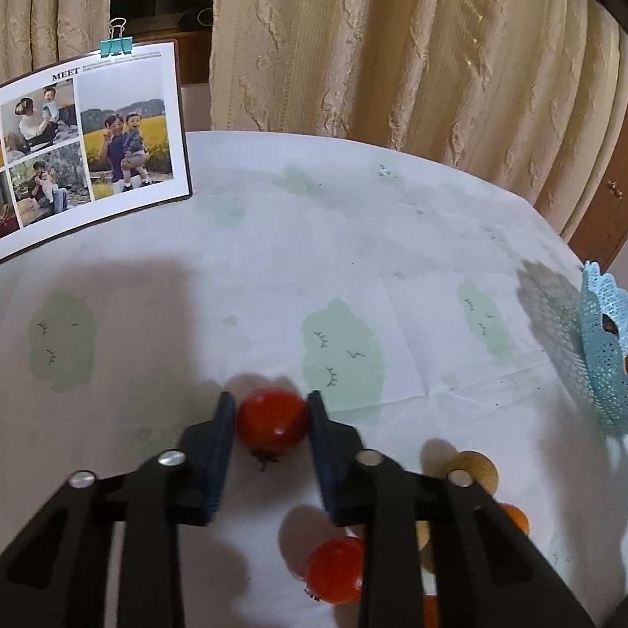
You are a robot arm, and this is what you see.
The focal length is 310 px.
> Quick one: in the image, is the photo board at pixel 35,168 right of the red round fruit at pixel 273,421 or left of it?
left
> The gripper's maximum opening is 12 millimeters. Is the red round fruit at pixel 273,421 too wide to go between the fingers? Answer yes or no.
yes
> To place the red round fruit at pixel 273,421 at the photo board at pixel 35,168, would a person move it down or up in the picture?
up
